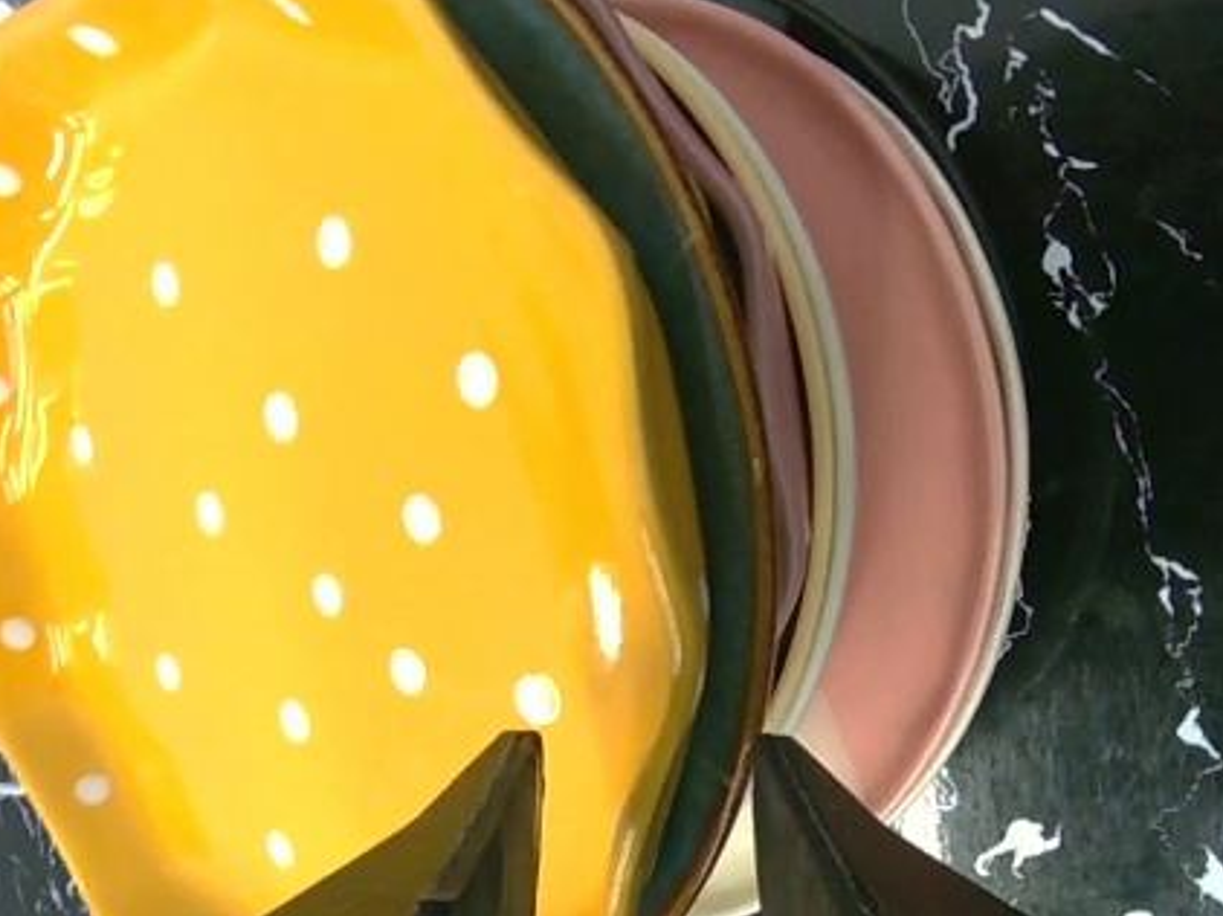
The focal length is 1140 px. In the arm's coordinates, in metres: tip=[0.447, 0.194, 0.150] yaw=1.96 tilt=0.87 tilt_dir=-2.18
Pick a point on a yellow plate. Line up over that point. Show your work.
Yellow plate: pixel (308, 482)
Going straight down, the gripper lands at: (644, 757)
Offset right in the image ≈ -0.074 m
Offset up in the image ≈ 0.034 m
Image right, in the arm's axes = (cos(yaw), sin(yaw)) = (cos(1.96), sin(1.96)) = (-0.379, 0.925)
Image up, in the arm's axes = (-sin(yaw), cos(yaw)) = (-0.925, -0.379)
Move = offset right × image right + offset up × image up = -0.074 × (-0.379, 0.925) + 0.034 × (-0.925, -0.379) = (-0.003, -0.081) m
Target = tip + move = (0.447, 0.194) + (-0.003, -0.081) = (0.444, 0.113) m
Distance to move = √((-0.003)² + (-0.081)²) = 0.081 m
Lined up to begin with (within 0.02 m)? 0.081 ≥ 0.02, so no
